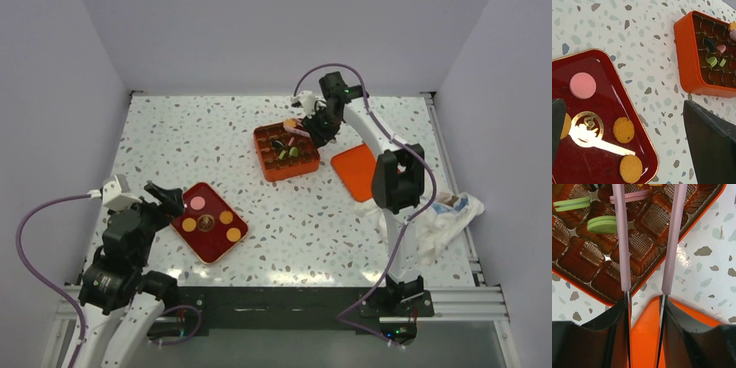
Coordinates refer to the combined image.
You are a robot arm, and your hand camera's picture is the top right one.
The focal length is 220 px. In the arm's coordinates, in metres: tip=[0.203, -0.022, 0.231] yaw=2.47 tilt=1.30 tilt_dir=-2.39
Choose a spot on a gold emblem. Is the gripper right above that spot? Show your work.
Gold emblem: at (586, 126)
Where the gripper would land: (553, 138)
Error right in the image: about 0.047 m
Error up in the image: about 0.021 m
Image right, in the arm's axes = (cos(yaw), sin(yaw)) = (cos(2.47), sin(2.47)) = (-0.783, 0.622)
Image up, in the arm's axes = (-sin(yaw), cos(yaw)) = (-0.622, -0.783)
Move = error right * image right + error up * image up = 0.047 * (-0.783, 0.622) + 0.021 * (-0.622, -0.783) = (-0.050, 0.013) m
New position = tip + move = (0.203, -0.022) + (-0.050, 0.013) = (0.153, -0.009) m
Distance to move = sqrt((-0.050)^2 + 0.013^2) = 0.052 m
Lined up (within 0.02 m)? 0.052 >= 0.02, so no
